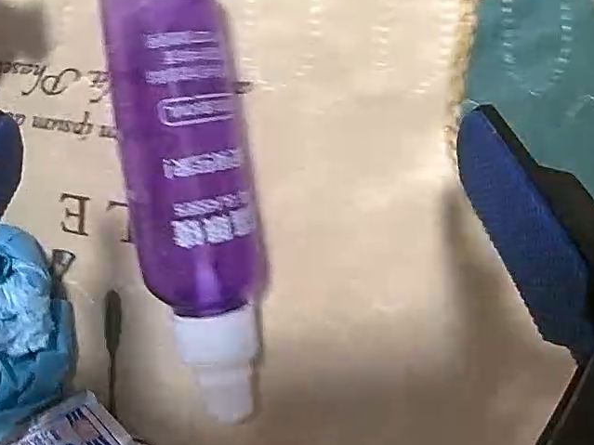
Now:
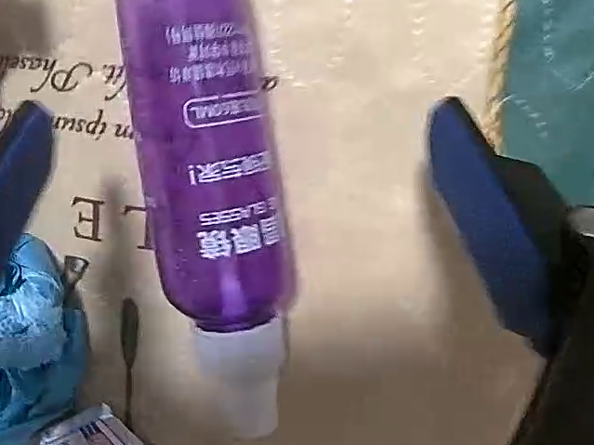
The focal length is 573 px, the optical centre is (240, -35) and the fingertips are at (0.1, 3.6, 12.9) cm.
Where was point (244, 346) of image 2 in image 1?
[218, 332]
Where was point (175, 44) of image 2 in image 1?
[152, 49]
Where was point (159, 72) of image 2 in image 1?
[140, 76]
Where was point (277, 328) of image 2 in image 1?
[249, 315]
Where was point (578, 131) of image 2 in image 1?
[539, 134]
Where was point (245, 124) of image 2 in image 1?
[218, 123]
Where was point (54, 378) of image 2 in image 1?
[41, 365]
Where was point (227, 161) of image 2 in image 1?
[200, 156]
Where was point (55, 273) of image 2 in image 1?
[43, 265]
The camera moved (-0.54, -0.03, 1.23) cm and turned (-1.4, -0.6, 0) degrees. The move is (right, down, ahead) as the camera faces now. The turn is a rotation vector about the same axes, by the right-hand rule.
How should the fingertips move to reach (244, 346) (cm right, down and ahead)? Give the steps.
In image 1: (218, 332)
Lens distortion: too large to triangulate
Depth ≈ 11.5 cm
Right of the camera ≈ 0.1 cm
Down from the camera ≈ 9.1 cm
From the fingertips = (right, down, depth) - fingertips = (0.1, 9.1, 11.5) - (0.1, 3.6, 12.9) = (0.0, 5.5, -1.4) cm
Would closing now pinch that exact spot? no
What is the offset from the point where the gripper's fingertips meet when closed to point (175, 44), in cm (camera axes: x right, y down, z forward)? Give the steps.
In image 1: (152, 49)
Lens distortion: small
Without the rotation = (152, 49) rotated by (1.4, 0.6, 0) degrees = (158, 35)
Shift in x = 158 - 175 = -17 px
Pixels from centre = 158 - 240 = -82 px
Depth = (focal length × move right - pixels from centre × move ahead) / shift = (573 × (-0.54) - (-82) × 1.23) / (-17) = (-309.42 - (-100.86)) / (-17) = -208.56 / (-17) = 12.3 cm
Right of the camera = (x - centre x) × depth / focal length = (175 - 240) × 12.3 / 573 = -1.4 cm
Down from the camera = (y - centre y) × depth / focal length = (44 - (-35)) × 12.3 / 573 = 1.7 cm
From the fingertips = (right, down, depth) - fingertips = (-1.4, 1.7, 12.3) - (0.1, 3.6, 12.9) = (-1.5, -1.9, -0.6) cm
Would closing now pinch that exact spot? no
